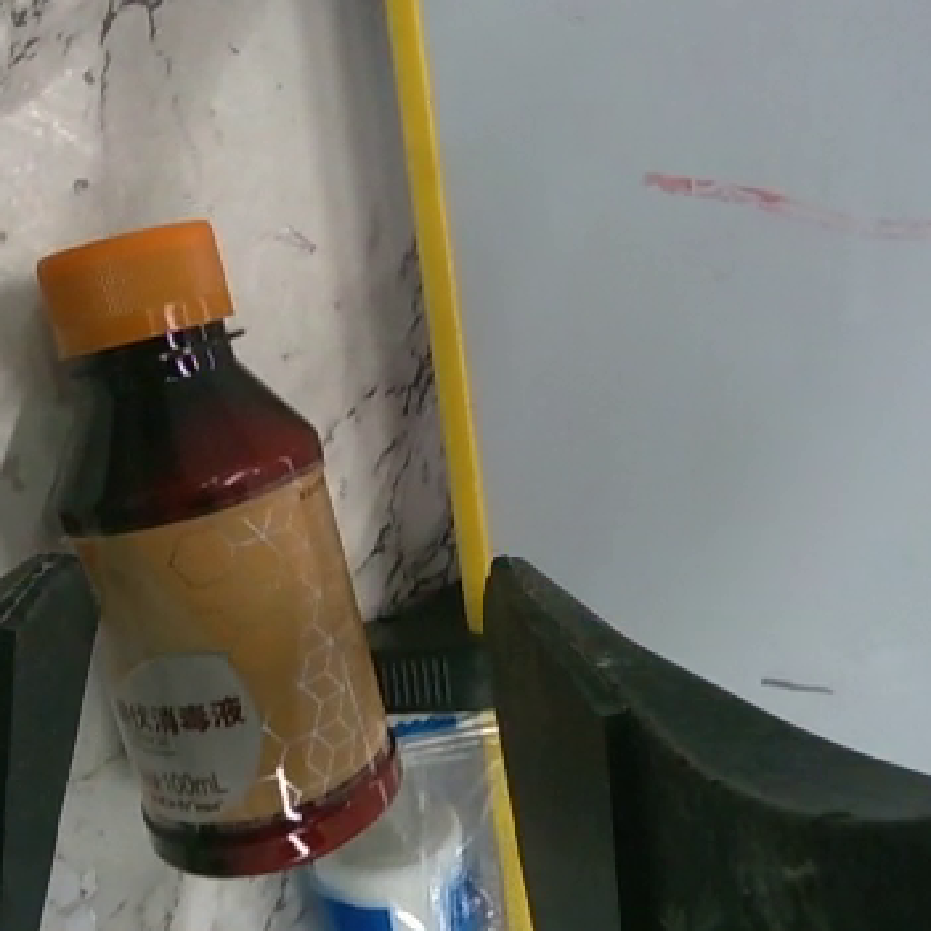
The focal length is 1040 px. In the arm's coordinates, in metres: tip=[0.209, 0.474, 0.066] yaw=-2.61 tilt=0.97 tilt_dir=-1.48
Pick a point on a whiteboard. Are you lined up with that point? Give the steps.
Whiteboard: pixel (799, 75)
Going straight down, the gripper lands at: (265, 580)
Gap right in the image ≈ 0.078 m
Gap up in the image ≈ 0.076 m
Image right, in the arm's axes = (cos(yaw), sin(yaw)) = (cos(-2.61), sin(-2.61)) = (-0.862, -0.507)
Image up, in the arm's axes = (-sin(yaw), cos(yaw)) = (0.507, -0.862)
Move = gap right × image right + gap up × image up = 0.078 × (-0.862, -0.507) + 0.076 × (0.507, -0.862) = (-0.029, -0.105) m
New position = tip + move = (0.209, 0.474) + (-0.029, -0.105) = (0.180, 0.369) m
Distance to move = √((-0.029)² + (-0.105)²) = 0.109 m
Lined up (within 0.02 m)? 0.109 ≥ 0.02, so no
